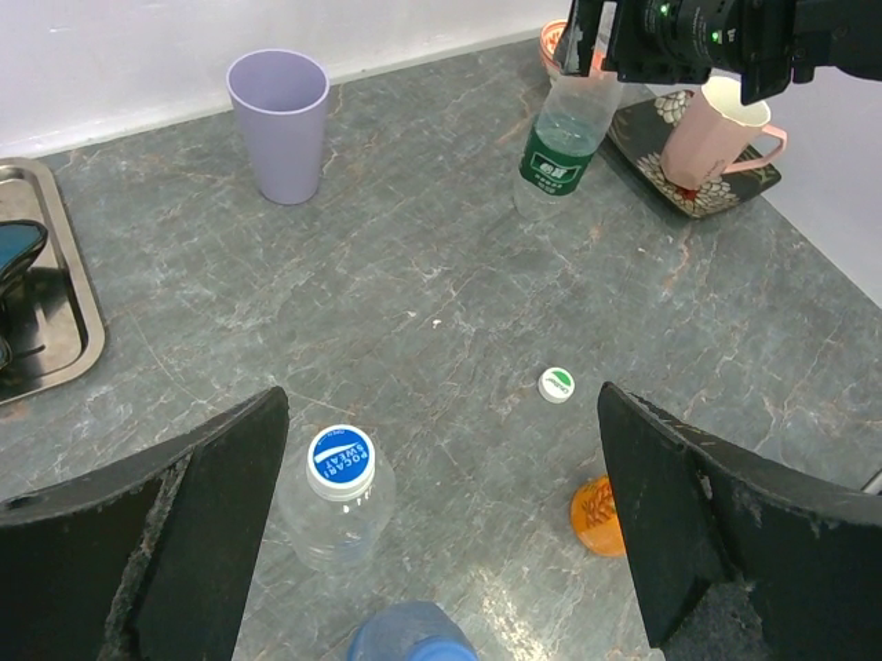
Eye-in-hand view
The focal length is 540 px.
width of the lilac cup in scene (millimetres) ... 73
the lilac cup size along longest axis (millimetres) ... 142
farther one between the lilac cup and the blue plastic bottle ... lilac cup
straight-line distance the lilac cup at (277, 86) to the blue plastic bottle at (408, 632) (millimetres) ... 481
